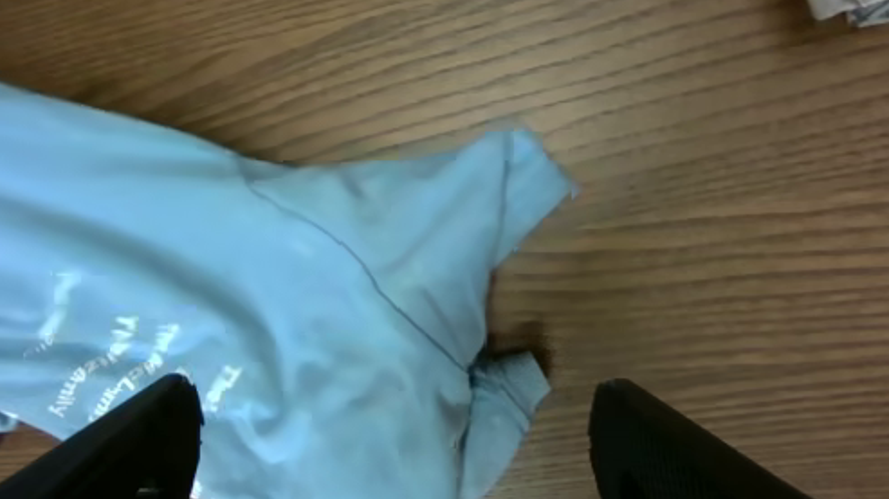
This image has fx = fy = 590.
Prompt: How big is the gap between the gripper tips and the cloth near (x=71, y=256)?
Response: Approx. 0.234 m.

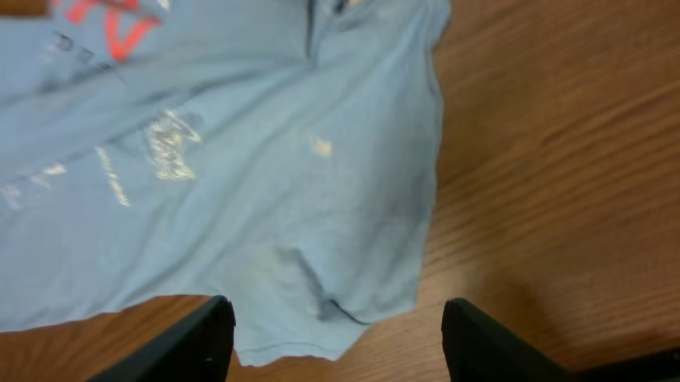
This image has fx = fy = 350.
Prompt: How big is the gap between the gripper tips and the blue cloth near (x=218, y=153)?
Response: Approx. 0.229 m.

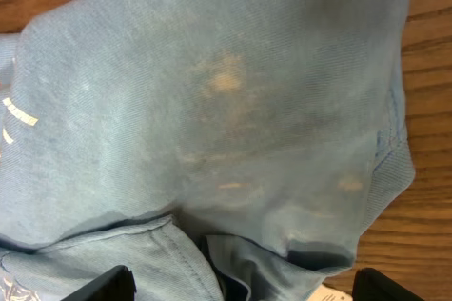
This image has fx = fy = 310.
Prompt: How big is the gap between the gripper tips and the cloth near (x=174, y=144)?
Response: Approx. 0.075 m.

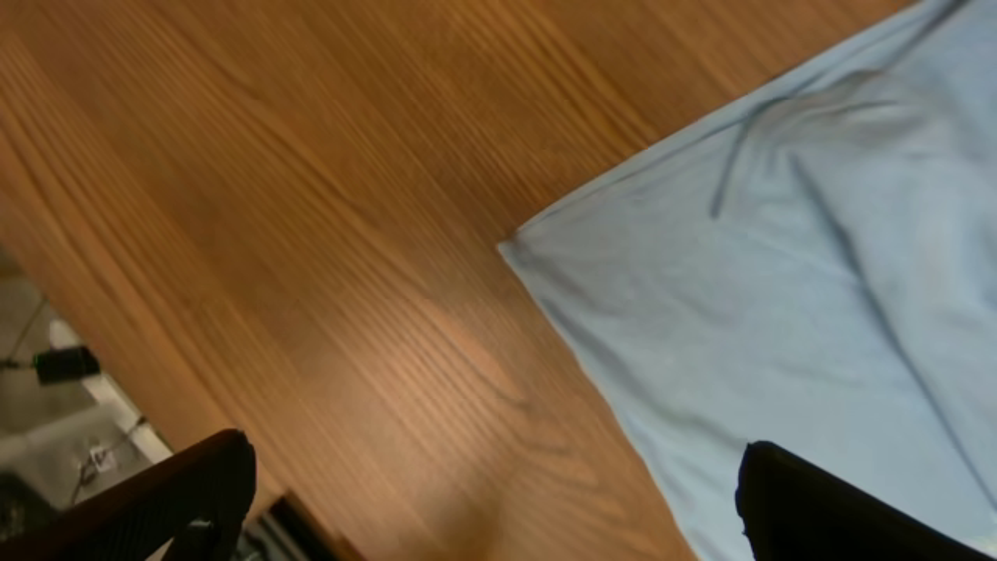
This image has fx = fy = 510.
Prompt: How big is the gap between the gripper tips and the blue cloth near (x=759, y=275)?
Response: Approx. 0.235 m.

